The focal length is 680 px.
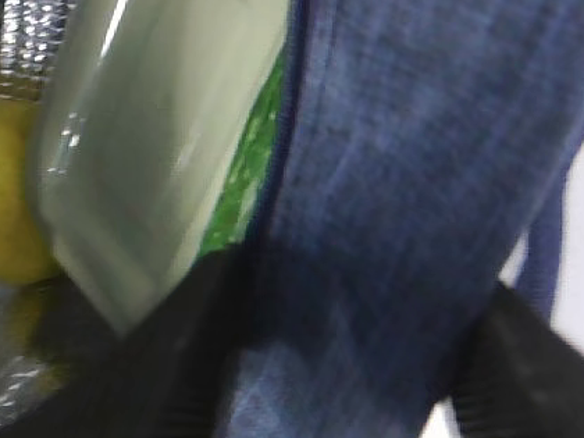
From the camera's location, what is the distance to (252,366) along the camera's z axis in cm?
11.7

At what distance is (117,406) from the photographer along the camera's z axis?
0.077 metres

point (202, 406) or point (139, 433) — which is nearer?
point (139, 433)

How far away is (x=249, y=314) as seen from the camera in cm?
11.5

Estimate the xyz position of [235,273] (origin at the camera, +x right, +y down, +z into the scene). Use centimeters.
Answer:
(-0.9, 0.9, 11.3)

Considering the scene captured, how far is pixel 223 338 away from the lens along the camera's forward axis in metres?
0.107

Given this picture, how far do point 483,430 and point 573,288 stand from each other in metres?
0.125

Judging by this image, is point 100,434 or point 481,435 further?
point 481,435

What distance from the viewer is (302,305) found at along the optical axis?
111 mm

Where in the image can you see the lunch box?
(168, 79)

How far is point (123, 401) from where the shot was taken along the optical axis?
3.07 inches

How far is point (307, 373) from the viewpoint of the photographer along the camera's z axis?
114 millimetres

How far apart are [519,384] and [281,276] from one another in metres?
0.044

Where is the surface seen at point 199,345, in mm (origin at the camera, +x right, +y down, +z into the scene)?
(-12, 17, 94)

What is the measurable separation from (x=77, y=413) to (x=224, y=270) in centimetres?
3.8

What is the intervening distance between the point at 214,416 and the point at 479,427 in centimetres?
3.8

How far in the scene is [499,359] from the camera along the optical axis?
0.277 feet
